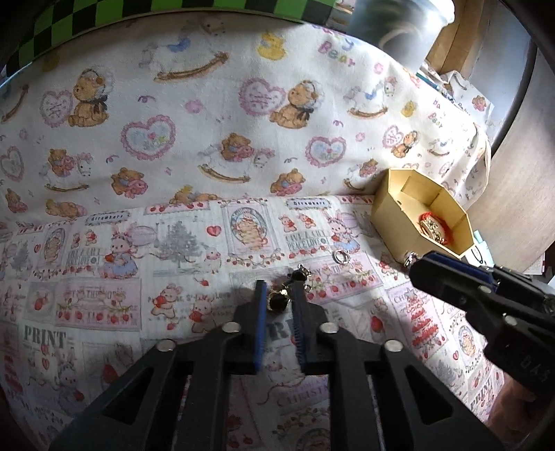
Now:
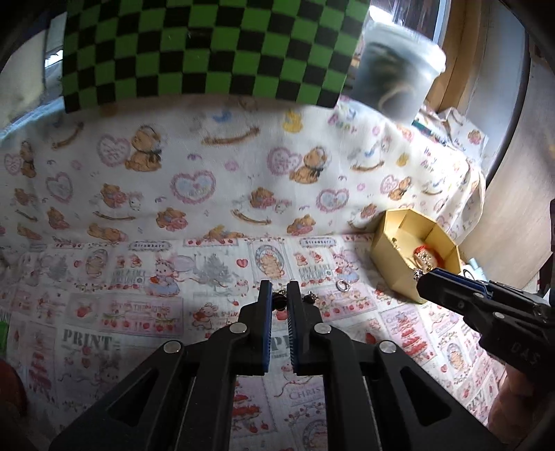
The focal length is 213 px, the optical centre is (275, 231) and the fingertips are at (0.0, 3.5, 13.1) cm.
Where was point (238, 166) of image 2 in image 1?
[203, 106]
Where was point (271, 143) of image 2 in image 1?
[244, 73]
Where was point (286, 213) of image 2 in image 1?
[268, 167]
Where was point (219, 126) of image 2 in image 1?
[175, 56]
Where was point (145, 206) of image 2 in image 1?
[95, 170]
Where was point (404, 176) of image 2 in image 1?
[410, 129]
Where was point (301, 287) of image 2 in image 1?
[289, 259]
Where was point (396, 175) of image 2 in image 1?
[401, 127]
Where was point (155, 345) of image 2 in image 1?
[110, 340]
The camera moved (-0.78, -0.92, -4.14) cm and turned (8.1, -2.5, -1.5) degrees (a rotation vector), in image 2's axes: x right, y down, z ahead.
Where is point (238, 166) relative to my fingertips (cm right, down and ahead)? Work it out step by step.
Match in image 1: (203, 106)
Lens distortion: too large to triangulate
Estimated depth ≈ 15.7 cm
Right of the camera ≈ -2.8 cm
Down from the camera ≈ -5.0 cm
From the fingertips = (right, down, depth) − fingertips = (-2.8, -5.0, 15.7) − (0.0, 3.5, 13.1) = (-2.8, -8.5, 2.6) cm
Between the fingers? no
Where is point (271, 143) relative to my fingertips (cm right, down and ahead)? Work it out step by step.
Match in image 1: (244, 73)
Lens distortion: too large to triangulate
Estimated depth ≈ 14.7 cm
Right of the camera ≈ -0.3 cm
Down from the camera ≈ -6.5 cm
From the fingertips = (right, down, depth) − fingertips = (-0.3, -6.5, 14.7) − (0.0, 3.5, 13.1) = (-0.3, -10.0, 1.6) cm
Between the fingers? no
